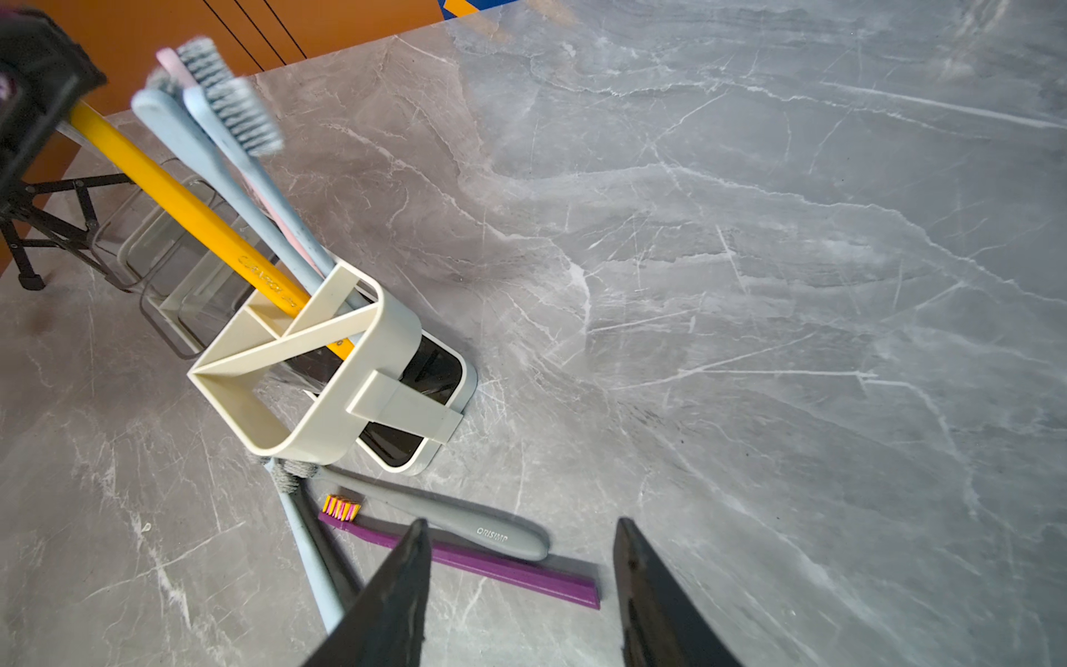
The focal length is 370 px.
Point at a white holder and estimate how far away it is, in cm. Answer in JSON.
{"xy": [364, 394], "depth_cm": 16.0}
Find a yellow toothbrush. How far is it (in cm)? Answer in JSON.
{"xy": [179, 202], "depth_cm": 14.2}
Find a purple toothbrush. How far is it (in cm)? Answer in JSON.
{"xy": [568, 587], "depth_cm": 19.5}
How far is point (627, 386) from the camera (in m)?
0.233
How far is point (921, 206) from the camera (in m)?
0.229
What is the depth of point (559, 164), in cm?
31.3
